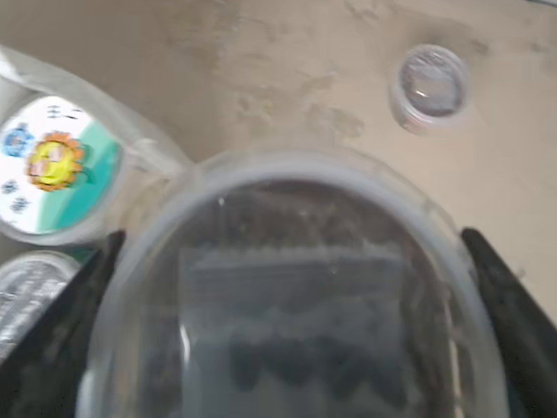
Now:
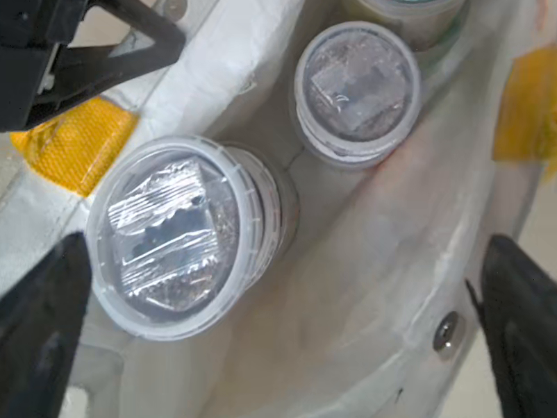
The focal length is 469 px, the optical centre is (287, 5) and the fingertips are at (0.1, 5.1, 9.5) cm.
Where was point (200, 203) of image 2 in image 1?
out of view
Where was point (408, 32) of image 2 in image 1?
[75, 249]
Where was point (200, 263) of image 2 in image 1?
out of view
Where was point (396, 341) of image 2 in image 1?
out of view
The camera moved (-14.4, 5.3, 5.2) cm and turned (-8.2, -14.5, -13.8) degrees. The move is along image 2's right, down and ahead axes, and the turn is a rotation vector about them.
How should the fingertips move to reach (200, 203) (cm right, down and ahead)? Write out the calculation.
In image 1: out of view, so can't triangulate
Estimated depth ≈ 19.0 cm
Right of the camera ≈ -3.5 cm
Down from the camera ≈ 7.5 cm
From the fingertips = (right, down, depth) - fingertips = (-3.5, 7.5, 19.0) - (0.1, 5.1, 9.5) = (-3.6, 2.4, 9.5) cm
Would the fingertips close on that exact spot? no
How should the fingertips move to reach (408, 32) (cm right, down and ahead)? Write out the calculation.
In image 1: (75, 249)
Lens distortion: small
Without the rotation = (75, 249) rotated by (8.2, 14.5, 13.8) degrees = (175, 118)
Disparity in x = 175 - 408 = -233 px
Pixels from centre = 175 - 287 = -112 px
Depth = (focal length × move right - pixels from centre × move ahead) / disparity = (469 × (-14.4) - (-112) × 5.2) / (-233) = (-6753.6 - (-582.4)) / (-233) = -6171.2 / (-233) = 26.5 cm
Right of the camera = (x - centre x) × depth / focal length = (408 - 287) × 26.5 / 469 = 6.8 cm
Down from the camera = (y - centre y) × depth / focal length = (32 - 5) × 26.5 / 469 = 1.5 cm
From the fingertips = (right, down, depth) - fingertips = (6.8, 1.5, 26.5) - (0.1, 5.1, 9.5) = (6.7, -3.6, 17.0) cm
Would the fingertips close on that exact spot? no
